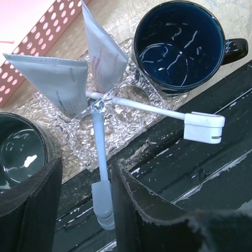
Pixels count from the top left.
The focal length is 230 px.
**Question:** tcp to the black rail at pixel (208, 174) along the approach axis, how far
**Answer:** 0.068 m

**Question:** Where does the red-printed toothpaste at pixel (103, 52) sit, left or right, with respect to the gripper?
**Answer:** right

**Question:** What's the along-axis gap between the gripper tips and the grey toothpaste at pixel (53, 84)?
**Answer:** 0.051 m

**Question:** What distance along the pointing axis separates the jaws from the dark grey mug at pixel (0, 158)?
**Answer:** 0.083 m

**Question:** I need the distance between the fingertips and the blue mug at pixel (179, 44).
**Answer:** 0.205 m

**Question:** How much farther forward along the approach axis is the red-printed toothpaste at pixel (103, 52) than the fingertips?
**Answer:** 0.072 m

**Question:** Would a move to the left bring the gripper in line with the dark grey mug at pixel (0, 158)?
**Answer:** yes

